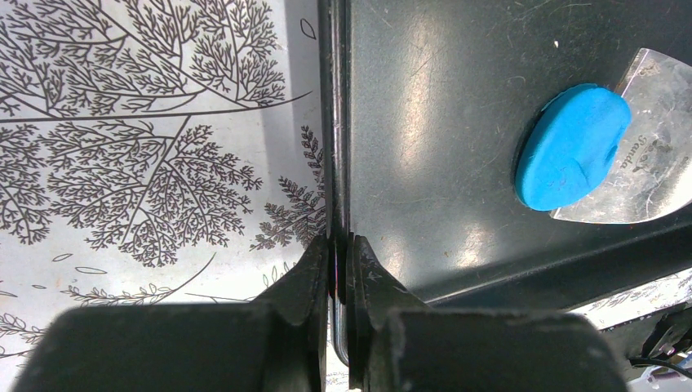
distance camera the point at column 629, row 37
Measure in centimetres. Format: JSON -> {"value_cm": 15.4}
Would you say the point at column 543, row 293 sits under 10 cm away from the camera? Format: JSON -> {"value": false}
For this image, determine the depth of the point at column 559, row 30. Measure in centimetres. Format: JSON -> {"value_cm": 13.9}
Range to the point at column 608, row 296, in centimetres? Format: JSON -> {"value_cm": 22.7}
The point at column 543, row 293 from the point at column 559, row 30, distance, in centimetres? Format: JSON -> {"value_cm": 15.3}
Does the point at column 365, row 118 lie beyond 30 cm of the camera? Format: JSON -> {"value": false}
